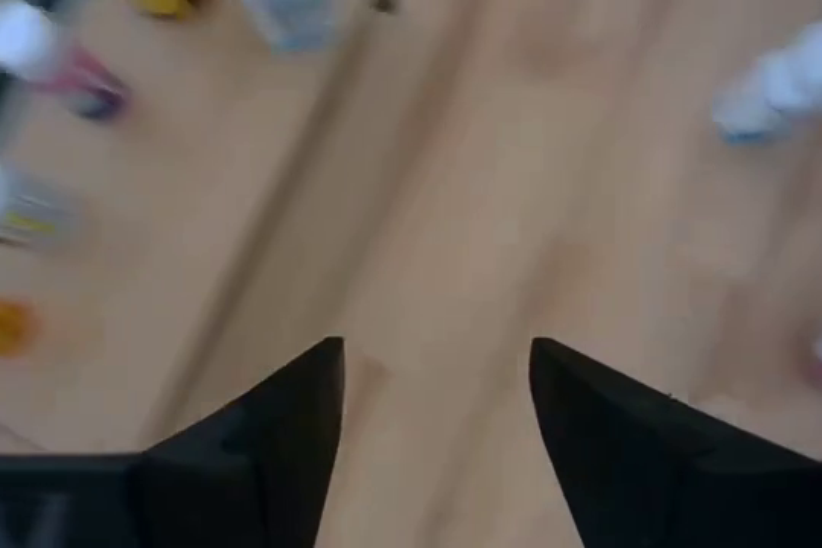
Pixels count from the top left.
Input: Counting items across the picture from one side, which side, left or right, should you count from for the white cap at (11, 31) to be counted before the white bottle at (816, 75)?
Output: Left
Input: Suppose this photo were printed on window glass so it reads correctly from indoors. Seen from indoors, is the white bottle at (816, 75) to the left or right of the white cap at (11, 31)?
Output: Right
